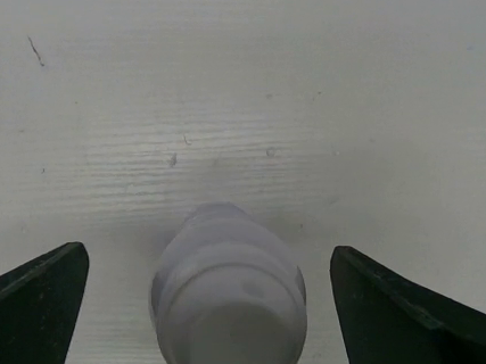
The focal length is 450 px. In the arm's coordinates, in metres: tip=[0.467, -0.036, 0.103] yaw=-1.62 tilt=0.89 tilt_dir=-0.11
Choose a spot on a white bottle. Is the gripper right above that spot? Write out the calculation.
White bottle: pixel (228, 290)
Spot straight below the gripper: (208, 254)
Gap right in the image ≈ 0.002 m
Gap up in the image ≈ 0.001 m
Image right, in the arm's axes = (cos(yaw), sin(yaw)) = (cos(-1.62), sin(-1.62)) = (-0.049, -0.999)
Image up, in the arm's axes = (-sin(yaw), cos(yaw)) = (0.999, -0.049)
Move = gap right * image right + gap up * image up = 0.002 * (-0.049, -0.999) + 0.001 * (0.999, -0.049) = (0.001, -0.002) m
New position = tip + move = (0.467, -0.036) + (0.001, -0.002) = (0.468, -0.038) m
Distance to move = sqrt(0.001^2 + (-0.002)^2) = 0.002 m
Lined up (within 0.02 m)? 0.002 < 0.02, so yes
